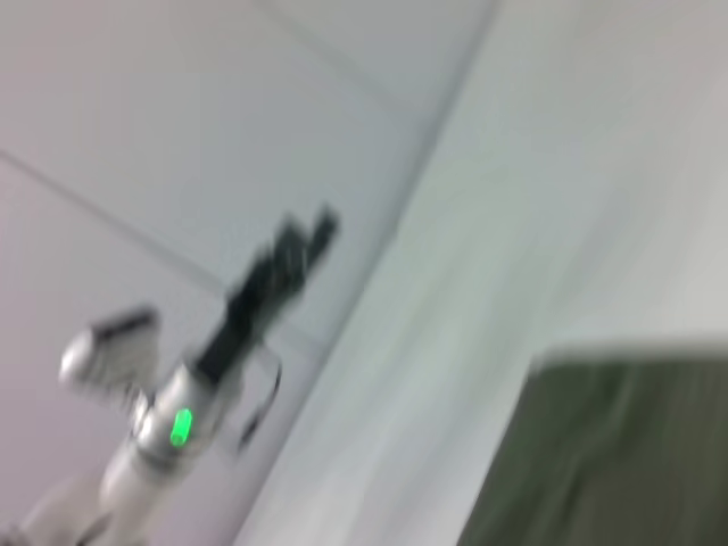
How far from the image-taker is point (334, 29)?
109.1 cm

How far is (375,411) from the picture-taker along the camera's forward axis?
2.371 feet

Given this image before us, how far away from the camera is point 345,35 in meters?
1.10

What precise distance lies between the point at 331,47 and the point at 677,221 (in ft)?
2.50

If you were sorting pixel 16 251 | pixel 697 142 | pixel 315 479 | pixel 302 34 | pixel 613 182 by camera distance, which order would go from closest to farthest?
pixel 697 142
pixel 613 182
pixel 315 479
pixel 16 251
pixel 302 34

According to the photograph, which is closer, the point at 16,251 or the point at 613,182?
the point at 613,182

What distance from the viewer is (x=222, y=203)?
0.99 m

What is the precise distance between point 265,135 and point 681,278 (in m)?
0.73

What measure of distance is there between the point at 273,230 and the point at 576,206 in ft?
1.78

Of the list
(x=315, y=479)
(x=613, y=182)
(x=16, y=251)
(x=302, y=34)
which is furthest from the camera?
(x=302, y=34)

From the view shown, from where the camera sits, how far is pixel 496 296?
62.0 centimetres

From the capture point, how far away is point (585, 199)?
1.864 feet

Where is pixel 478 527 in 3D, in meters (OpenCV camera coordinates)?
(0.060, 0.140, 0.388)

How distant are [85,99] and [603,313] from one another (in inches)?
30.13

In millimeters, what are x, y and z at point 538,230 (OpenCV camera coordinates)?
(149, -41, 614)

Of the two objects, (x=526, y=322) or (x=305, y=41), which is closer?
(x=526, y=322)

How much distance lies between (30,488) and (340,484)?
0.41 metres

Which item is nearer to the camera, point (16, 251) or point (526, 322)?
point (526, 322)

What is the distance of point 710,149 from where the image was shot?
0.46m

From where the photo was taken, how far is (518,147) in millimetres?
759

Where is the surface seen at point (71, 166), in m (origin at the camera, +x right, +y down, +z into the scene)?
(-0.398, -0.146, 0.925)

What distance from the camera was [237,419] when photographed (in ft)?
3.16

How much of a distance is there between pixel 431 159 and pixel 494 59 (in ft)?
0.55
